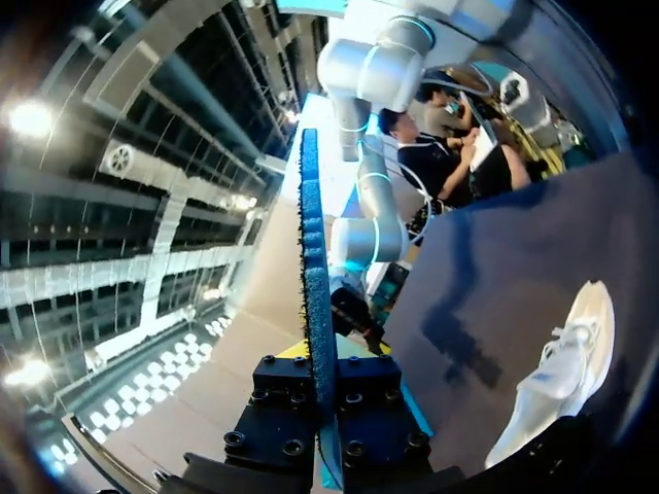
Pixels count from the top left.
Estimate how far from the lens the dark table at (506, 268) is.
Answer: Around 1.3 feet.
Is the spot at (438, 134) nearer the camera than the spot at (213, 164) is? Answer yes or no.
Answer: yes
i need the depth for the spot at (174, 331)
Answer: The spot at (174, 331) sits about 17.1 feet away.
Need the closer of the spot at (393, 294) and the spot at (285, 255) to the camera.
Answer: The spot at (393, 294) is nearer the lens.
